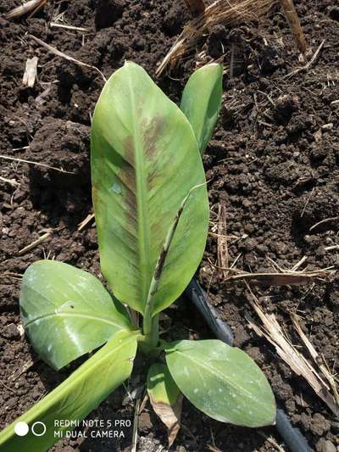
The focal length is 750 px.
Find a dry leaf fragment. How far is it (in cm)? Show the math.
Location: (165, 398)
Edges: (156, 364), (172, 443)
Apparent span = √((172 - 156)² + (443 - 364)²) = 81 px
Physical span ≈ 6.3 cm
Distance = focal length · physical span / apparent span = 750 · 6.3 / 81 = 58.3 cm
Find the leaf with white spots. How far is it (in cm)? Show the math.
Location: (67, 312)
Edges: (25, 274), (102, 343)
Apparent span = √((102 - 25)² + (343 - 274)²) = 103 px
Physical span ≈ 8.0 cm
Distance = focal length · physical span / apparent span = 750 · 8.0 / 103 = 58.3 cm
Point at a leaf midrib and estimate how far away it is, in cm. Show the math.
Location: (140, 202)
Edges: (130, 71), (143, 309)
Apparent span = √((143 - 130)² + (309 - 71)²) = 238 px
Physical span ≈ 18.3 cm
Distance = focal length · physical span / apparent span = 750 · 18.3 / 238 = 57.7 cm
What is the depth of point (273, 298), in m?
0.616
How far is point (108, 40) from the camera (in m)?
0.721
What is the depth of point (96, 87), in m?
0.705
